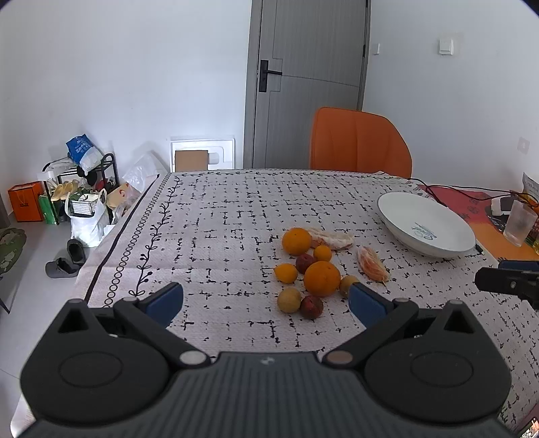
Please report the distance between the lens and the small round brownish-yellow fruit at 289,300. 24.5 centimeters.
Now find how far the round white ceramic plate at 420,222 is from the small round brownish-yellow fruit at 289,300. 34.6 centimeters.
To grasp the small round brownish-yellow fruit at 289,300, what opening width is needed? 2.4 centimeters.
